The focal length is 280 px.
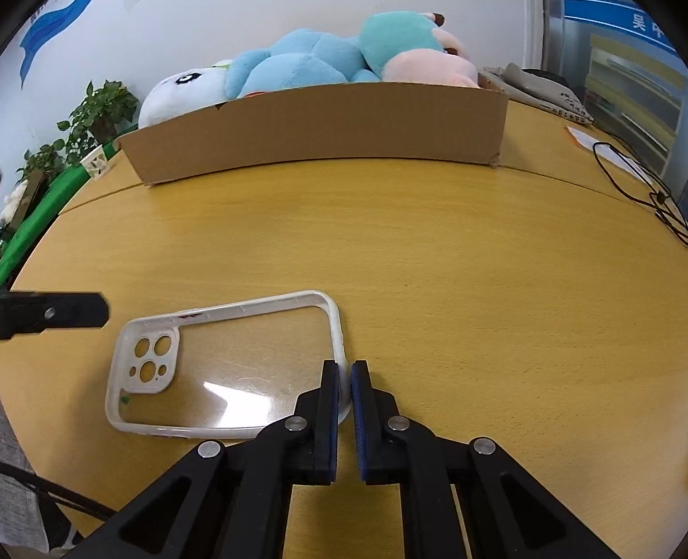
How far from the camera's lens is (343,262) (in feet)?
0.582

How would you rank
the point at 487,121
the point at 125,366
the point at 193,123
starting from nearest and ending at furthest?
the point at 125,366 → the point at 487,121 → the point at 193,123

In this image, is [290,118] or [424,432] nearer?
[424,432]

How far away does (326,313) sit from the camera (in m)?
0.154

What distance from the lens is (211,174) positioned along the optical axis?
0.945 ft

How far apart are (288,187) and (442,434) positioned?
227 mm

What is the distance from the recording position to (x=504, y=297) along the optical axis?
0.482 feet

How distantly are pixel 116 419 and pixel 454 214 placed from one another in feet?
0.917

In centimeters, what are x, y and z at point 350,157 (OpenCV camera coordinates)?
(0.7, -12.5, 26.5)

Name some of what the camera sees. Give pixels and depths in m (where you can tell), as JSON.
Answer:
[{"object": "paper sheet", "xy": [588, 139]}, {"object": "black cable", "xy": [652, 186]}, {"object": "cardboard box", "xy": [321, 123], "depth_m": 0.229}]

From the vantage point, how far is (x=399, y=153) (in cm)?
24.7

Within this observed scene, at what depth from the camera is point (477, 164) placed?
24.5cm

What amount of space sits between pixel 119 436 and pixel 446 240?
255 mm

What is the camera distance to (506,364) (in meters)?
0.121

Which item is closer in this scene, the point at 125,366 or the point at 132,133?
the point at 125,366

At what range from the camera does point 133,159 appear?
26.0cm

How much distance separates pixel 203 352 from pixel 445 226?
182mm

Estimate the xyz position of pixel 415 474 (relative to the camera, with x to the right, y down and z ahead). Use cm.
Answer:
(1.8, 4.7, 5.4)
